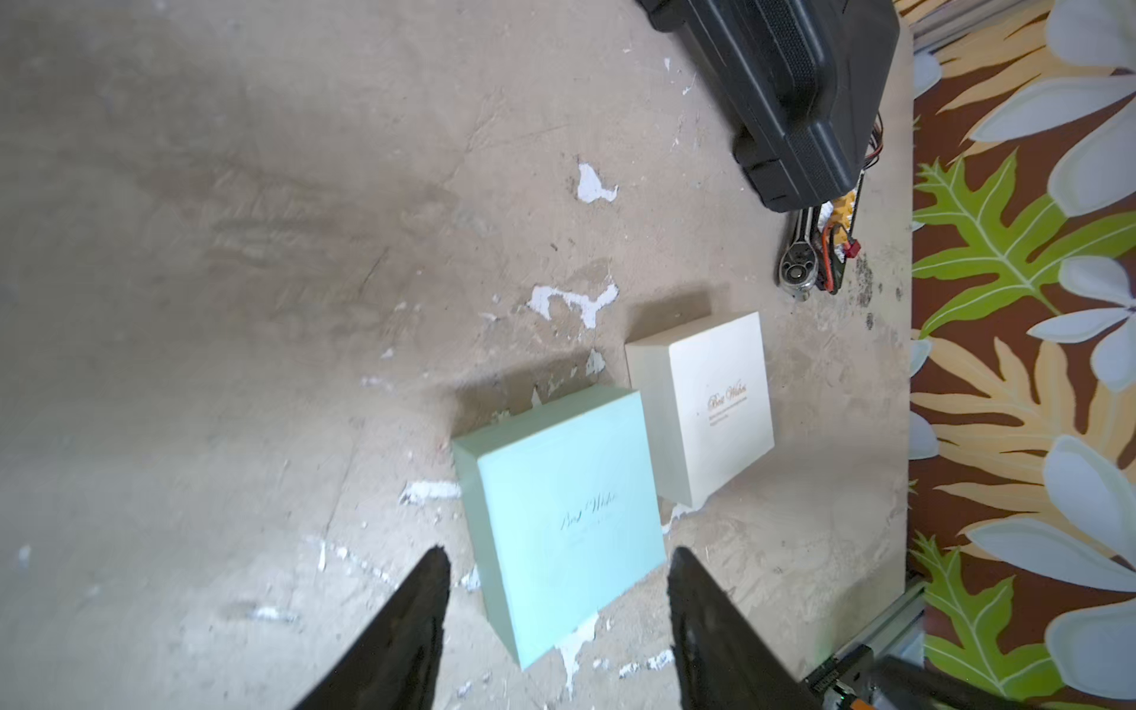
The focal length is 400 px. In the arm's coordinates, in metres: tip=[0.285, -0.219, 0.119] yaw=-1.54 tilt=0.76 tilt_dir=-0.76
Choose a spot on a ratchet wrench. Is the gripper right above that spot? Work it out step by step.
Ratchet wrench: pixel (799, 263)
Where the gripper would land: (433, 473)
Error right in the image ≈ 0.296 m
Error up in the image ≈ 0.125 m
Image right, in the arm's axes = (cos(yaw), sin(yaw)) = (cos(-1.54), sin(-1.54)) = (0.031, -1.000)
Image up, in the arm's axes = (-sin(yaw), cos(yaw)) = (1.000, 0.031)
Move = error right × image right + error up × image up = 0.296 × (0.031, -1.000) + 0.125 × (1.000, 0.031) = (0.134, -0.292) m
Target = tip + move = (0.285, -0.219) + (0.134, -0.292) = (0.419, -0.511) m
Distance to move = √(0.134² + (-0.292)²) = 0.321 m
Lined up (within 0.02 m)? 0.321 ≥ 0.02, so no
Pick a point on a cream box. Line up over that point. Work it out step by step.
Cream box: pixel (708, 405)
Where the gripper would land: (433, 473)
Error right in the image ≈ 0.152 m
Error up in the image ≈ 0.023 m
Image right, in the arm's axes = (cos(yaw), sin(yaw)) = (cos(-1.54), sin(-1.54)) = (0.031, -1.000)
Image up, in the arm's axes = (-sin(yaw), cos(yaw)) = (1.000, 0.031)
Move = error right × image right + error up × image up = 0.152 × (0.031, -1.000) + 0.023 × (1.000, 0.031) = (0.028, -0.151) m
Target = tip + move = (0.285, -0.219) + (0.028, -0.151) = (0.313, -0.370) m
Distance to move = √(0.028² + (-0.151)²) = 0.154 m
Already lined up (within 0.02 m)? 0.154 ≥ 0.02, so no
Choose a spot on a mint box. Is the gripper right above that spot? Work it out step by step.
Mint box: pixel (572, 522)
Where the gripper would land: (433, 473)
Error right in the image ≈ 0.054 m
Error up in the image ≈ -0.022 m
Image right, in the arm's axes = (cos(yaw), sin(yaw)) = (cos(-1.54), sin(-1.54)) = (0.031, -1.000)
Image up, in the arm's axes = (-sin(yaw), cos(yaw)) = (1.000, 0.031)
Move = error right × image right + error up × image up = 0.054 × (0.031, -1.000) + (-0.022) × (1.000, 0.031) = (-0.020, -0.055) m
Target = tip + move = (0.285, -0.219) + (-0.020, -0.055) = (0.265, -0.274) m
Distance to move = √((-0.020)² + (-0.055)²) = 0.059 m
Lined up (within 0.02 m)? 0.059 ≥ 0.02, so no
